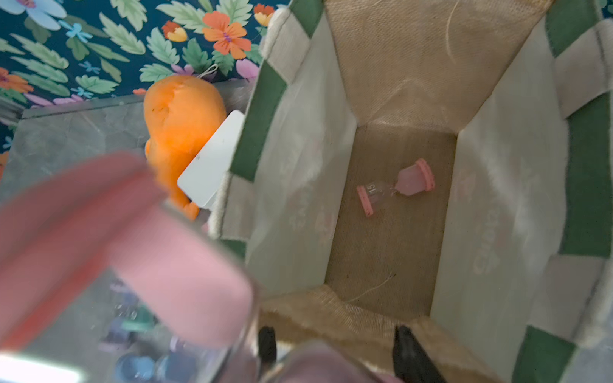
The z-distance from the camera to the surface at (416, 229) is 33 cm.
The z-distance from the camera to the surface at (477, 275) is 23 cm.
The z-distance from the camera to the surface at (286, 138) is 21 cm.
